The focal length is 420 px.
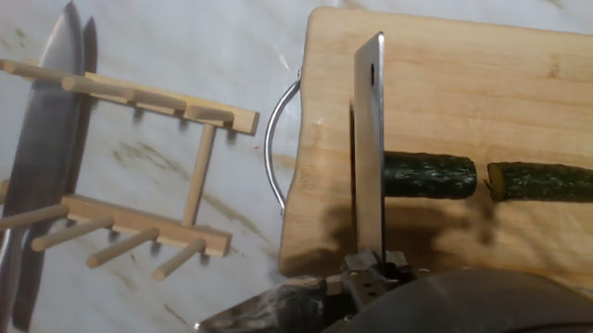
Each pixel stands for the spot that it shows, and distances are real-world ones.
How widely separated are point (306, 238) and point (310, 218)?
0.69 inches

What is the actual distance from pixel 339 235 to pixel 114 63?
0.836ft

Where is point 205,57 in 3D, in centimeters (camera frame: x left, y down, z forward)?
(8.7, -10.0, 37.7)

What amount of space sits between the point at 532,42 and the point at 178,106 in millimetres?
294

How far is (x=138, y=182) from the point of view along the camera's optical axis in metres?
0.39

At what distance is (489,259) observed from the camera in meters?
0.36

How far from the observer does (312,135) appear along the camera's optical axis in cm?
35.8

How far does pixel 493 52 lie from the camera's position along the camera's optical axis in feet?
1.13

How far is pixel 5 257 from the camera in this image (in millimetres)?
354

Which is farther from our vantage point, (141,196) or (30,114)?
(141,196)

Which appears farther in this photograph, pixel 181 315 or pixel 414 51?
pixel 181 315

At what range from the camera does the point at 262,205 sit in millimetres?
382

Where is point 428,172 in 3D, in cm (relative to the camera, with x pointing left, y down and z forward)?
(-9.6, 0.3, 31.9)

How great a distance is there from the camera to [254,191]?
1.252 ft

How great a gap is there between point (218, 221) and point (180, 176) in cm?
5.4

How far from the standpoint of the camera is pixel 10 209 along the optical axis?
350 mm

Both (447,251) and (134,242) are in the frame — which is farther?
(447,251)

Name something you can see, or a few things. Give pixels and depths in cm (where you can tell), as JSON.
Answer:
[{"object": "cucumber", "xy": [540, 182], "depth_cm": 32.3}, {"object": "wooden board", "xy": [520, 102], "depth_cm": 34.7}, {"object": "cleaver", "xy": [369, 148]}]
